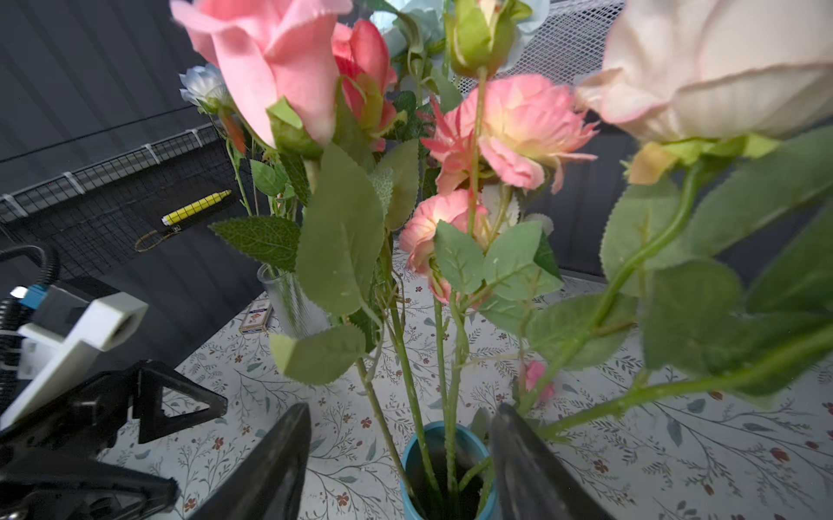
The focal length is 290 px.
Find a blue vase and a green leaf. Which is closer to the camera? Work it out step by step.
Blue vase: pixel (473, 452), depth ≈ 23.4 cm
Green leaf: pixel (264, 237), depth ≈ 13.1 cm
Depths: 13.1 < 23.4
Answer: green leaf
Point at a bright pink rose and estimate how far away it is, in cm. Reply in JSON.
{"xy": [360, 47], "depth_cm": 15.9}
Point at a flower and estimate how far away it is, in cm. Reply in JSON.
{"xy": [713, 69], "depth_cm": 8.9}
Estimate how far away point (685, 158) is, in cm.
10.4
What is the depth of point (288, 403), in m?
0.520
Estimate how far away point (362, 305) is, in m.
0.147
